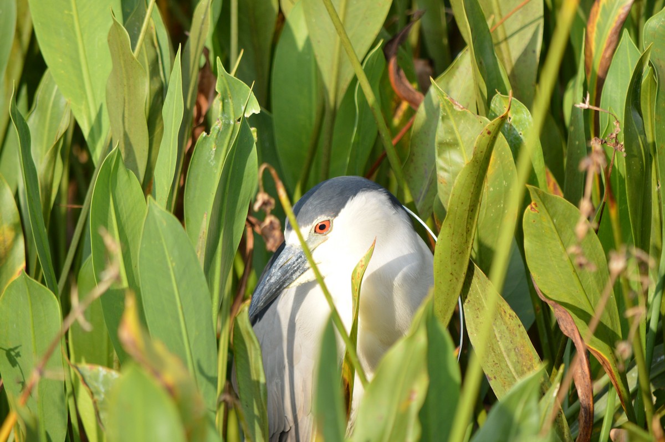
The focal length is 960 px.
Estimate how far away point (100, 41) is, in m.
0.741
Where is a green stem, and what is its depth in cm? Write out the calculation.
Location: (318, 277)
Endpoints: (265, 163), (366, 385)
Size in the image = sqrt((366 - 265)^2 + (385 - 163)^2) = 244 px
Physical size ≈ 13.6 cm
Distance from the camera = focal length * physical size / size in the image = 960 * 13.6 / 244 = 53.5 cm
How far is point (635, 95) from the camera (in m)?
0.641
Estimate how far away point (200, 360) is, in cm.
56.0
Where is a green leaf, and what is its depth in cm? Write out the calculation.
Location: (573, 276)
Endpoints: (529, 186), (631, 410)
Size in the image = sqrt((631 - 529)^2 + (410 - 186)^2) = 246 px
Physical size ≈ 15.5 cm
Distance from the camera = focal length * physical size / size in the image = 960 * 15.5 / 246 = 60.5 cm
